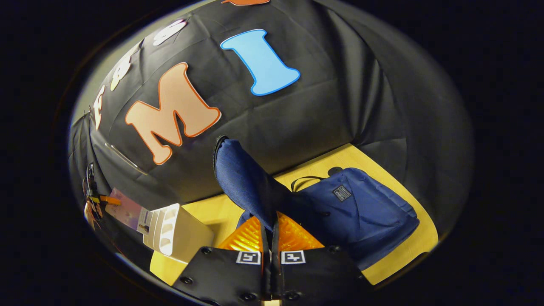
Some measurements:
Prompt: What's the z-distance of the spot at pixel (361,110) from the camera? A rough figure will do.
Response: about 44 cm

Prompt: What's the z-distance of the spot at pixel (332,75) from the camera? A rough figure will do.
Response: about 37 cm

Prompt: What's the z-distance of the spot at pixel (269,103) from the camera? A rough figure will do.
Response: about 42 cm

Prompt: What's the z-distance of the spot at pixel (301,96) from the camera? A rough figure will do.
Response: about 41 cm

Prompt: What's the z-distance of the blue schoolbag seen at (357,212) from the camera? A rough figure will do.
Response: about 24 cm

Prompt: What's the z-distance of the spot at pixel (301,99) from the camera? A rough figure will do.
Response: about 42 cm

